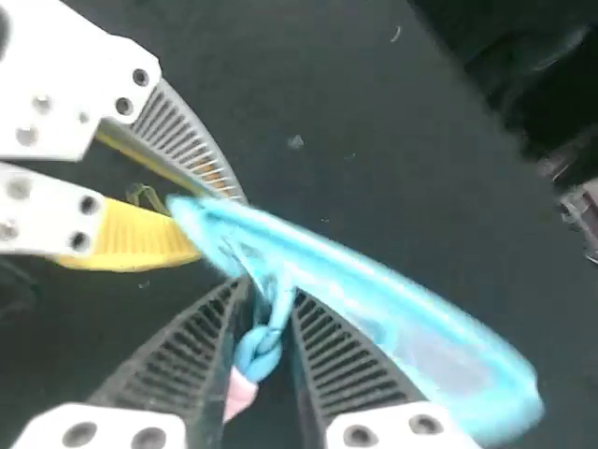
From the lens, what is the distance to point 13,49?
0.103 metres

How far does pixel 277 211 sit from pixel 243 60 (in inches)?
5.62

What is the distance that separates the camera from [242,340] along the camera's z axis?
11.6 centimetres

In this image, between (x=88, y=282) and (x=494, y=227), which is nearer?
(x=88, y=282)

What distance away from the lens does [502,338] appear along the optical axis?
37.4cm

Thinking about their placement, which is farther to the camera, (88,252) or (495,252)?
(495,252)

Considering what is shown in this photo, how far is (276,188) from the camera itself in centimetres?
34.8

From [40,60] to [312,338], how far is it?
96mm

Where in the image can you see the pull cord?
[260,348]

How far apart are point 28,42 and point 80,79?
1.6 cm

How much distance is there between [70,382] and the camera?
10.08 inches

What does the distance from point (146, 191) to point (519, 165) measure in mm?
383

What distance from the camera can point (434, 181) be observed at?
409 mm

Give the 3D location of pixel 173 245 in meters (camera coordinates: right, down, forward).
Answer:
(-0.046, 0.010, 0.161)

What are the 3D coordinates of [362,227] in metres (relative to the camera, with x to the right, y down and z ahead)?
(0.059, 0.008, 0.363)

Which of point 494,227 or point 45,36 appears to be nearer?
point 45,36

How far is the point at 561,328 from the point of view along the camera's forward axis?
1.313 feet

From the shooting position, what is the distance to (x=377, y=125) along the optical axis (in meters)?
0.408
